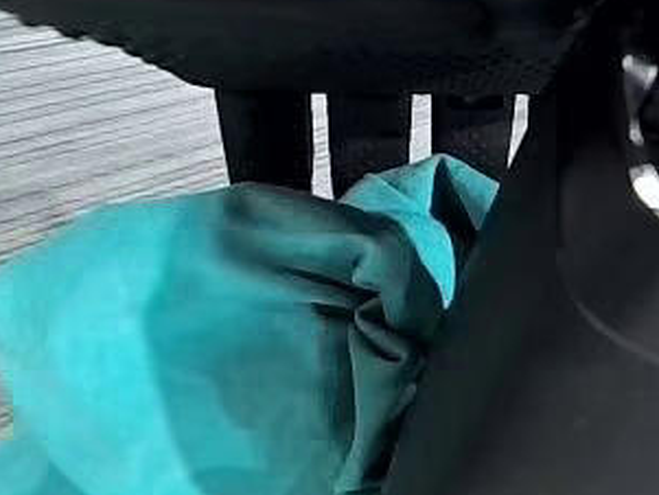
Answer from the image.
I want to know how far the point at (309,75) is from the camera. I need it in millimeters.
Maybe 84 mm.
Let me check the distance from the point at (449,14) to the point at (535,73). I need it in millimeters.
About 21 mm.
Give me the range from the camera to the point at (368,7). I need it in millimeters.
Depth: 61 mm.
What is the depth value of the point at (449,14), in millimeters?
Estimated at 62 mm.
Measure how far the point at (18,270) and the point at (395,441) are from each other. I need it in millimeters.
Roughly 69 mm in a straight line.
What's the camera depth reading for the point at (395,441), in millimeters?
It's roughly 89 mm from the lens.
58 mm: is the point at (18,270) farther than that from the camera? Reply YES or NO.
YES
